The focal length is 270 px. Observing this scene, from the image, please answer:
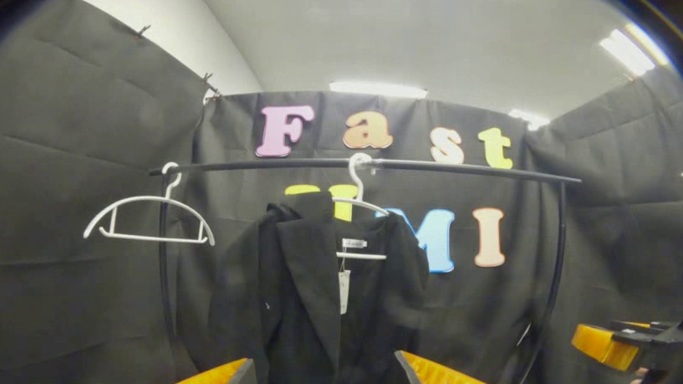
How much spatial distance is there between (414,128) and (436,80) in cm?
180.0

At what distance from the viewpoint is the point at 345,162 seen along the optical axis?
484 mm

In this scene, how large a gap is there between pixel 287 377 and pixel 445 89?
3.106m

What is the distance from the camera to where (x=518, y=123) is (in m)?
1.063

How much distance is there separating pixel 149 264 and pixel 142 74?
0.988 metres

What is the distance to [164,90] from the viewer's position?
1.013 meters

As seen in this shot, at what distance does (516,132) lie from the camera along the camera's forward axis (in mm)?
1053

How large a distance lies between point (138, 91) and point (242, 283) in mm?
1137

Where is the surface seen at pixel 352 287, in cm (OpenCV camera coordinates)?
(2.2, 20.1, 46.9)

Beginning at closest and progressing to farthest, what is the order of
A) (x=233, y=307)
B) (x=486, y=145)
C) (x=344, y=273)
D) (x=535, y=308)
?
(x=233, y=307) < (x=344, y=273) < (x=535, y=308) < (x=486, y=145)

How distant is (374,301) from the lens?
0.465 m

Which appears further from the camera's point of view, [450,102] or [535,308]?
[450,102]

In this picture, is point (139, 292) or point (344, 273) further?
point (139, 292)

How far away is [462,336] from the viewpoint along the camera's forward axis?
82.2 cm

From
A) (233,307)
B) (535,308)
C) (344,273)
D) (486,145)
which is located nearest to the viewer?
(233,307)

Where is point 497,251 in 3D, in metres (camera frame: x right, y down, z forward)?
(0.627, 0.242, 0.906)

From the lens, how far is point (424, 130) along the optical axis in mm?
1224

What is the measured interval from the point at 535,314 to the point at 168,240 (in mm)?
1287

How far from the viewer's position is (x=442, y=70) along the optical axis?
2391 millimetres

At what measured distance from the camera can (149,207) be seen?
0.910m

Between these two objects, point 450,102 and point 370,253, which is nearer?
point 370,253

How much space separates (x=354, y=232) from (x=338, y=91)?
1141 mm

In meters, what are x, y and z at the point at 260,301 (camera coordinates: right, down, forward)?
(-0.108, 0.165, 0.318)
